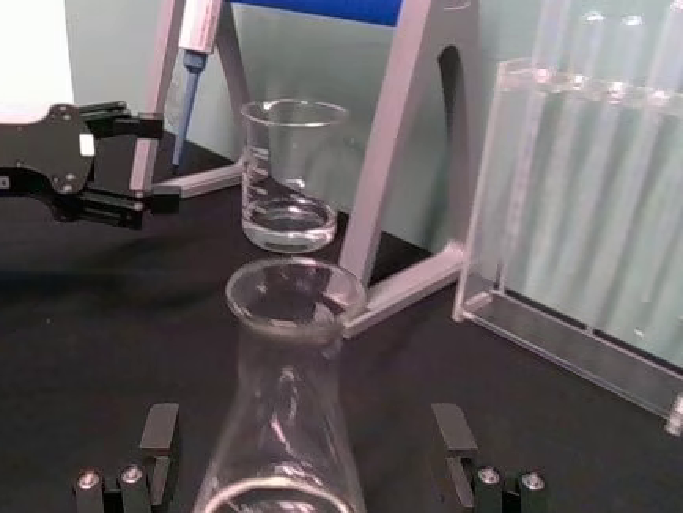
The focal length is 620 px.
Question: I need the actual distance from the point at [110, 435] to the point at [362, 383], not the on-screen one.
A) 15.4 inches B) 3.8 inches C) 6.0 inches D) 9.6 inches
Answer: C)

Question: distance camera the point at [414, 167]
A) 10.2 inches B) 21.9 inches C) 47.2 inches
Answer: B)

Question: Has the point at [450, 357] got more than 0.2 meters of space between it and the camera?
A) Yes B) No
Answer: A)

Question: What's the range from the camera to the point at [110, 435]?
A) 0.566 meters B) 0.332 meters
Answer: B)

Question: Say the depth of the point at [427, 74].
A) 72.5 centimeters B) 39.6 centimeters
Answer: B)

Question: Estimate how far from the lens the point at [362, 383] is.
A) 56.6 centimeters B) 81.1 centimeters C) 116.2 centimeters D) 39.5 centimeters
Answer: D)

